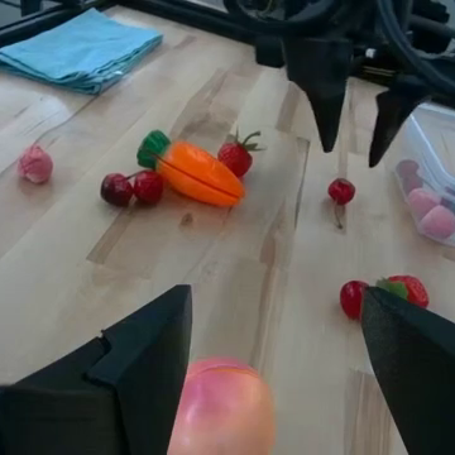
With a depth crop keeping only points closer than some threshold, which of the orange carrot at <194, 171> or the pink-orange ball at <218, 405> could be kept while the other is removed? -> the pink-orange ball
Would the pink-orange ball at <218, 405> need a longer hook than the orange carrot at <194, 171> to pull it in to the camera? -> no
